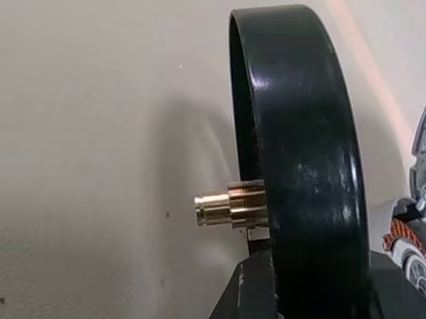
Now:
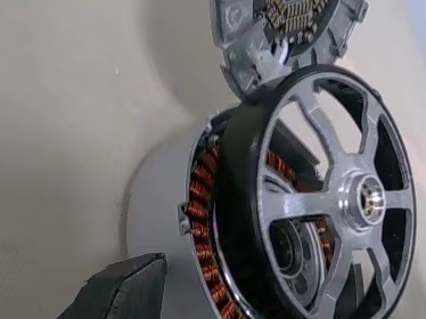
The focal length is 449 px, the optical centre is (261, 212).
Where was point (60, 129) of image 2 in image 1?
hidden
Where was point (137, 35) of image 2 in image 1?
hidden
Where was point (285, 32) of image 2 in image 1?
out of view
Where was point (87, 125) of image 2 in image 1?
hidden
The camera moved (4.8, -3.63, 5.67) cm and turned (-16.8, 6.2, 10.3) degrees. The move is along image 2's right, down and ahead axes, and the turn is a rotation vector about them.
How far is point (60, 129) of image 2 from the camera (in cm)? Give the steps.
Match in image 1: hidden, so can't triangulate
Depth ~ 11.7 cm
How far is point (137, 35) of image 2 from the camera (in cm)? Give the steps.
Match in image 1: hidden, so can't triangulate
Depth ~ 15.1 cm
